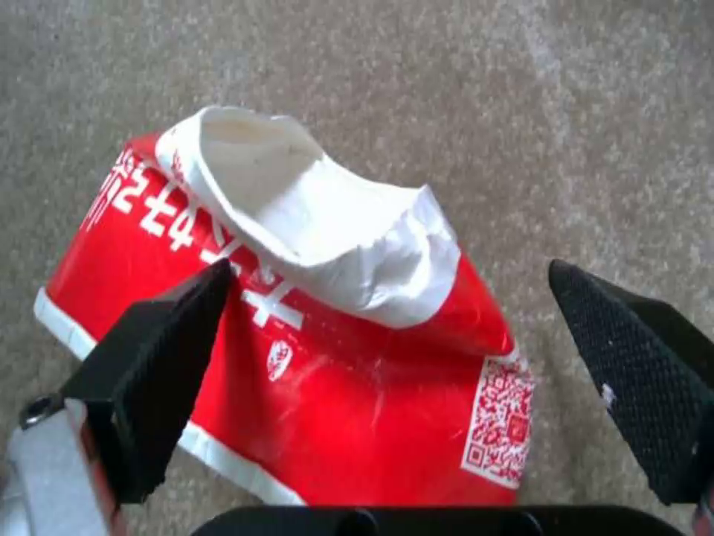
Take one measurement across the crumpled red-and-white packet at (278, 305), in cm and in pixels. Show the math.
True size ≈ 15.9 cm
Opposite edges: (96, 197), (527, 452)
Size in the image = √((527 − 96)² + (452 − 197)²) = 501 px
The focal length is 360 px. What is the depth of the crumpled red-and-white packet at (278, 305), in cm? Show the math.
Depth = focal length × true size / size in the image = 360 × 15.9 / 501 = 11.4 cm
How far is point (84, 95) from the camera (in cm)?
17.3
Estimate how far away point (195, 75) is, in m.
0.176
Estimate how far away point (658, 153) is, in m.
0.173
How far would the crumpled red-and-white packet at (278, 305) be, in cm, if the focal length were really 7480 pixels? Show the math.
Depth = focal length × true size / size in the image = 7480 × 15.9 / 501 = 237.4 cm
